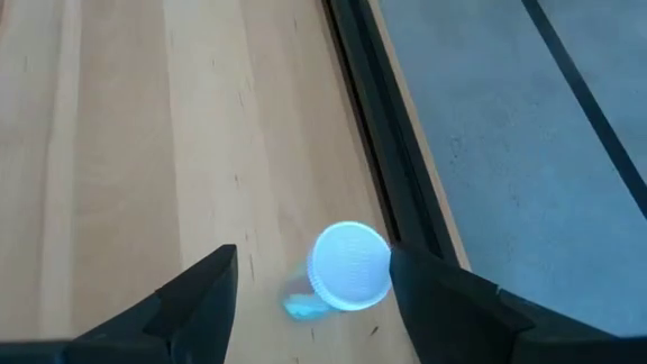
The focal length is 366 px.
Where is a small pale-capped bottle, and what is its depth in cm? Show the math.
Location: (350, 268)
Edge pixels: (326, 230), (342, 310)
Size in pixels = √((342 − 326)² + (310 − 230)²) = 82 px
Actual size ≈ 2.4 cm
Depth = focal length × actual size ÷ size in pixels = 366 × 2.4 ÷ 82 = 10.7 cm
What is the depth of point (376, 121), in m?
0.185
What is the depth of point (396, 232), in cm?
17.5
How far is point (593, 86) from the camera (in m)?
1.372
